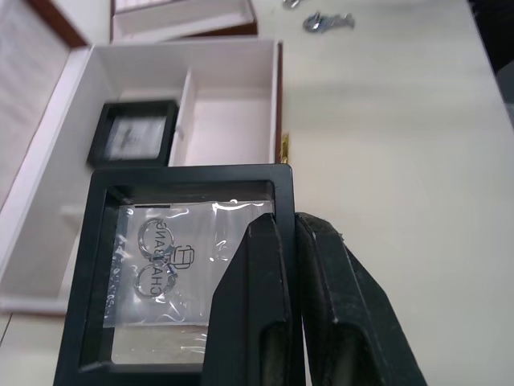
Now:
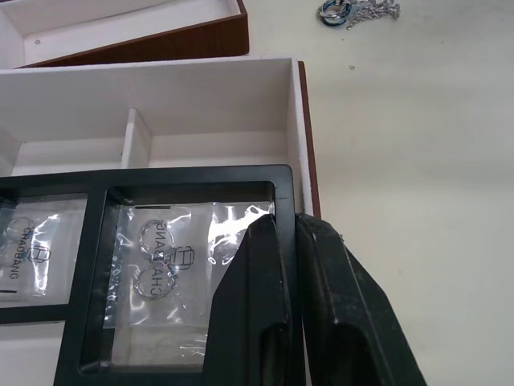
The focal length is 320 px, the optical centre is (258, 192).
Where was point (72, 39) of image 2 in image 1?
[151, 36]
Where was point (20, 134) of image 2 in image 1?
[125, 82]
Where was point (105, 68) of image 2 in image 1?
[179, 43]
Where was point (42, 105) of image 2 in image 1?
[142, 64]
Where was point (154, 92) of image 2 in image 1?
[202, 57]
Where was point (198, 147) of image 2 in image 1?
[223, 94]
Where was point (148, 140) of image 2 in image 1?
[195, 88]
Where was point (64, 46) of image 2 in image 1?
[146, 39]
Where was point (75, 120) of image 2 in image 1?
[157, 74]
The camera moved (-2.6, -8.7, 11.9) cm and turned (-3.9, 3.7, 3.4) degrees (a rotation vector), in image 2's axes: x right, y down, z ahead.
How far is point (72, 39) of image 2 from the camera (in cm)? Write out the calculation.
Same point in image 1: (151, 36)
Lens distortion: small
Without the rotation = (151, 36) rotated by (3.9, -3.7, -3.4) degrees = (113, 11)
Parallax in x = 113 - 72 = 41 px
Pixels from centre = 113 - 258 = -145 px
Depth = (focal length · move right - pixels from centre · move ahead) / parallax = (320 · (-2.6) - (-145) · 11.9) / 41 = (-832 - (-1725.5)) / 41 = 893.5 / 41 = 21.8 cm
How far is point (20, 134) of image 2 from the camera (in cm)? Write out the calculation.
Same point in image 1: (125, 82)
Lens distortion: small
Without the rotation = (125, 82) rotated by (3.9, -3.7, -3.4) degrees = (89, 62)
Parallax in y = 62 - 134 = -72 px
Pixels from centre = 62 - 192 = -130 px
Depth = (focal length · move down - pixels from centre · move ahead) / parallax = (320 · (-8.7) - (-130) · 11.9) / (-72) = (-2784 - (-1547)) / (-72) = -1237 / (-72) = 17.2 cm
